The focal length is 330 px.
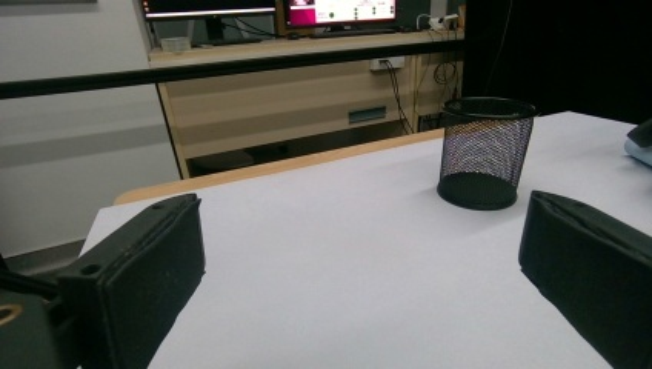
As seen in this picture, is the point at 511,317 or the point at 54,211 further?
the point at 54,211

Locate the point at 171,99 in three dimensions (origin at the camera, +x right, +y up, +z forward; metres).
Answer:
(-0.606, 0.334, 1.298)

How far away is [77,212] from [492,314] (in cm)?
152.2

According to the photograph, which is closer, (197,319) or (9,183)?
(197,319)

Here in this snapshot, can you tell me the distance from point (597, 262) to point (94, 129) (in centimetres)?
147.1

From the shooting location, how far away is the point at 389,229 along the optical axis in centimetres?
31.8

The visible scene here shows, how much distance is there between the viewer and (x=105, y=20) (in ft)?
3.614

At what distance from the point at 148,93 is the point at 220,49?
334 millimetres

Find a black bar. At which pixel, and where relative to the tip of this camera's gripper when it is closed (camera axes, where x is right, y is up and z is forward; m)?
(231, 69), offset (-0.311, 0.371, 0.942)

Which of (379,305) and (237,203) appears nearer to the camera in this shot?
(379,305)

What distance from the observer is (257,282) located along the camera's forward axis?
26.2 centimetres

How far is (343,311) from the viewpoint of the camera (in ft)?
0.755

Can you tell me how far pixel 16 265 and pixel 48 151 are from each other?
1.598 ft

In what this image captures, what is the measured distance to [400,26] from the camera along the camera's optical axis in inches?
72.21

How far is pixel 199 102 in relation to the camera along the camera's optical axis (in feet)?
4.408

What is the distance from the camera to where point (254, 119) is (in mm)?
1468

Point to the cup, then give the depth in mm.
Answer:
[486,152], 315 mm

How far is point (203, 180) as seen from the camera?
1.647 ft

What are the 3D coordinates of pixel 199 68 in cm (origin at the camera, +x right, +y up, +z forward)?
(-39.1, 35.7, 102.1)
